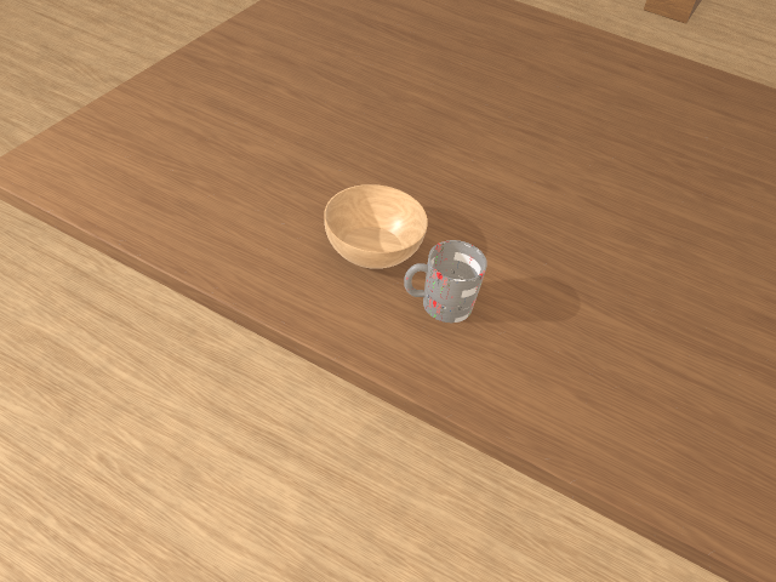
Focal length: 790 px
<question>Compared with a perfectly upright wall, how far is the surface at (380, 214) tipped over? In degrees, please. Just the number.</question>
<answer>38</answer>
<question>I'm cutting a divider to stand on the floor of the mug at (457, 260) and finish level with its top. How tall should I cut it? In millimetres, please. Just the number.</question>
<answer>78</answer>
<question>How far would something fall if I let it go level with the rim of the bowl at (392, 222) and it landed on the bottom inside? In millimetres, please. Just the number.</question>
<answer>56</answer>
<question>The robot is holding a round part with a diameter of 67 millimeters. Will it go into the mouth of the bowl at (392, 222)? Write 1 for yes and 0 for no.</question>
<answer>1</answer>
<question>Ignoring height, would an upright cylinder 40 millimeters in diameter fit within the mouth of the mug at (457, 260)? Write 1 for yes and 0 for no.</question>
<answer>1</answer>
